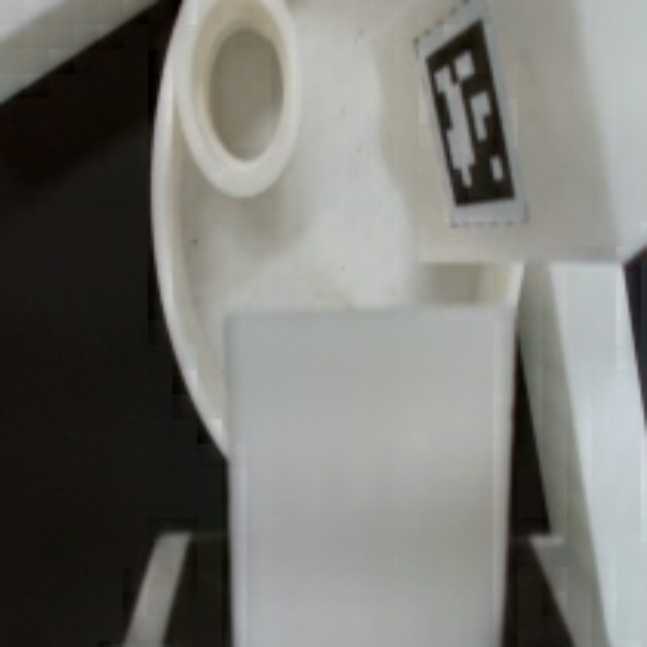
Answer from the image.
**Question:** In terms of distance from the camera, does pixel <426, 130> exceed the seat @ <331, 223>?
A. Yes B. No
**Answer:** B. No

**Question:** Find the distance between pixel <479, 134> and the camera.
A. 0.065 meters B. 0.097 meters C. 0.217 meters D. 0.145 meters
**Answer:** B. 0.097 meters

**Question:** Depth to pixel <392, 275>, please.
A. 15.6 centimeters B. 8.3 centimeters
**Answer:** A. 15.6 centimeters

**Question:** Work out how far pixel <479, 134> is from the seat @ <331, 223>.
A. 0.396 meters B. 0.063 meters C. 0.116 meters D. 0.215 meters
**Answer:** B. 0.063 meters

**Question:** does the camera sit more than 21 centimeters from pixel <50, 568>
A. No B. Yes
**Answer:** A. No

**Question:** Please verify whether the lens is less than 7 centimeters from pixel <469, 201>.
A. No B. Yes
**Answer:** A. No

